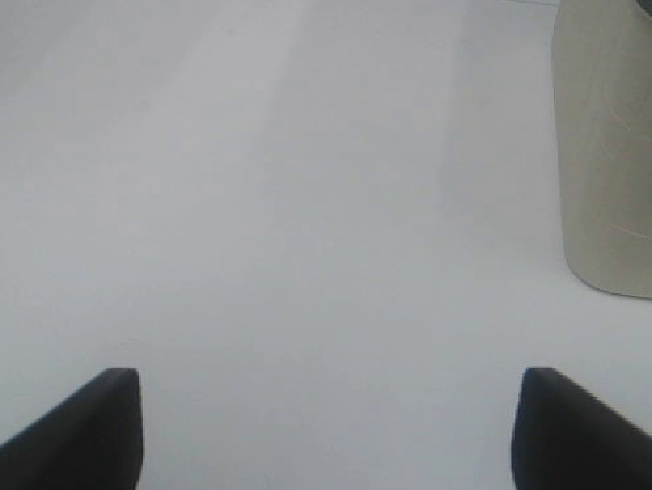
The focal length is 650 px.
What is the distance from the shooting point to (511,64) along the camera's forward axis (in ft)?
2.01

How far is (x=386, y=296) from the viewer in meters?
0.44

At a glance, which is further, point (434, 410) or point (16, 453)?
point (434, 410)

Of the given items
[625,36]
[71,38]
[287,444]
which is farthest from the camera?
[71,38]

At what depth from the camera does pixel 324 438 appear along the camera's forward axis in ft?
1.24

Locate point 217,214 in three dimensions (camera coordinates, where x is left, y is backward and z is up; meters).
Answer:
(0.081, -0.493, 0.023)

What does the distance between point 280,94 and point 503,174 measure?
209mm

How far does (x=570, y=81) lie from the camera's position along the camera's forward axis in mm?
502

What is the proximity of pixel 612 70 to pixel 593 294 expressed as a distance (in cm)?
15.4

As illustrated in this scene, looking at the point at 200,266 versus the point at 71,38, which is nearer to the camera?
the point at 200,266

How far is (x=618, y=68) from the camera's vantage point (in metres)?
0.35

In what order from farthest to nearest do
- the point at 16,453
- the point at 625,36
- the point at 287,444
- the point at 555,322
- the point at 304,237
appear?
1. the point at 304,237
2. the point at 555,322
3. the point at 287,444
4. the point at 625,36
5. the point at 16,453

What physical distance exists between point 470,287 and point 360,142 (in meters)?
0.17

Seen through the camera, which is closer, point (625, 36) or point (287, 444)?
point (625, 36)

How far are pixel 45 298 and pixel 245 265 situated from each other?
135 millimetres

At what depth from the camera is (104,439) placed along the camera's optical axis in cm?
10.1

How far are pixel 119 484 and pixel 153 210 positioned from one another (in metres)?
0.41

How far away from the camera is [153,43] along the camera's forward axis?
638 mm

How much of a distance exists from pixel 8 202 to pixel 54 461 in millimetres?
469

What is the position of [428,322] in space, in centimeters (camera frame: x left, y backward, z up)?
(-6.7, -43.0, -5.1)

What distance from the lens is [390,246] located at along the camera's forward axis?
47.2 centimetres

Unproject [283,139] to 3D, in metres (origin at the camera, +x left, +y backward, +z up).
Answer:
(0.036, -0.548, 0.088)

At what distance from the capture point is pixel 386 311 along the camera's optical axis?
0.44 meters
